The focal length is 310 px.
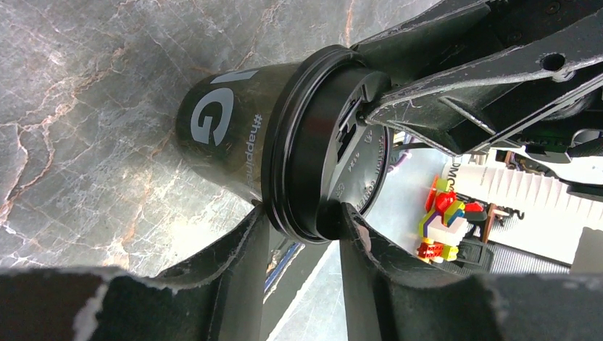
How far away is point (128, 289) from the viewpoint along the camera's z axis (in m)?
0.037

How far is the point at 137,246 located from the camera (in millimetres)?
176

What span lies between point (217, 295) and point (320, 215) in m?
0.071

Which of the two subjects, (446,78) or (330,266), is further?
(330,266)

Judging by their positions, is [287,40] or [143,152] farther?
[287,40]

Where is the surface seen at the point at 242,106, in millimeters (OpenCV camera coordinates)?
(-25, -27, 133)

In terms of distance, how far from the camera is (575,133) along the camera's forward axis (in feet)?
0.799

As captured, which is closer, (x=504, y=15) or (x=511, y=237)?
(x=504, y=15)

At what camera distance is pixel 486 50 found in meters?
0.170

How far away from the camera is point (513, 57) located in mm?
133

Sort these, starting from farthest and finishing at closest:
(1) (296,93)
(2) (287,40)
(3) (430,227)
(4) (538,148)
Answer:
(3) (430,227) > (4) (538,148) > (2) (287,40) > (1) (296,93)

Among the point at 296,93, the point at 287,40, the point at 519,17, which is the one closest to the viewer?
the point at 296,93

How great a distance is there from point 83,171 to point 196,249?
0.287 ft

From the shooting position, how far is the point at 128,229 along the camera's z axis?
170 mm

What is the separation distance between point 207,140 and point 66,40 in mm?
69

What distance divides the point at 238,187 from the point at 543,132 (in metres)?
0.260

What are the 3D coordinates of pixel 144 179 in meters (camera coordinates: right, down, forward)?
(-0.086, 0.005, 0.172)

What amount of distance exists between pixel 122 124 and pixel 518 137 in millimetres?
307

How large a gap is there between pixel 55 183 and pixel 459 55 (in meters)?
0.215

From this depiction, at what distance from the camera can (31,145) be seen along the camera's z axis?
0.130 m

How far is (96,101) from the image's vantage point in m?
0.145

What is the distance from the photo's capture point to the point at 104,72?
145 millimetres

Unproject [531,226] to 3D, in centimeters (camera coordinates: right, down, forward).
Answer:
(233.6, 57.4, 311.1)
